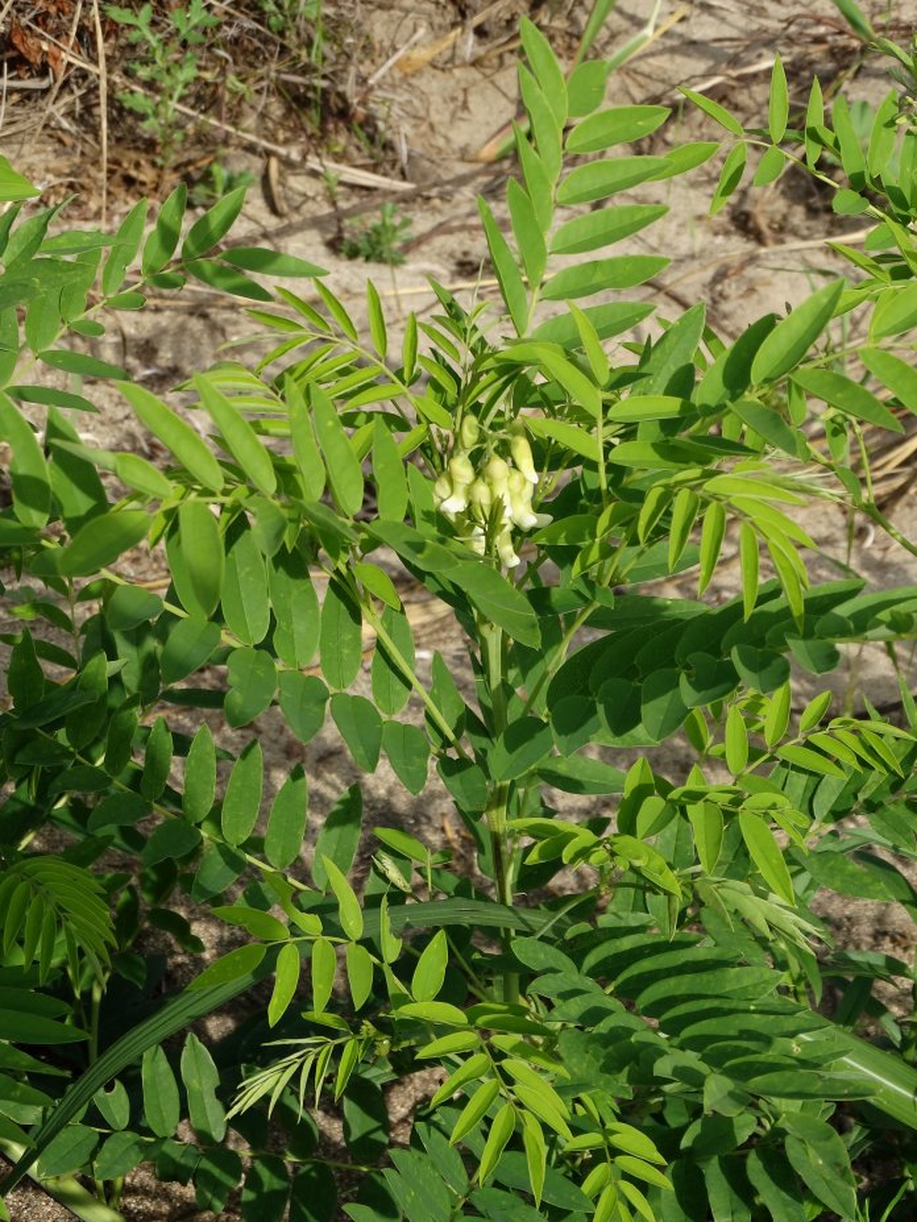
How wide is the racemic inflorescence where the fingers would close on it? -> 3.9 cm
how wide the plant stem @ [498, 790] is? -> 0.8 cm
How long do you think the racemic inflorescence is? -> 5.7 cm
Okay, and how long is the green leaf @ [505, 270]? -> 5.6 cm
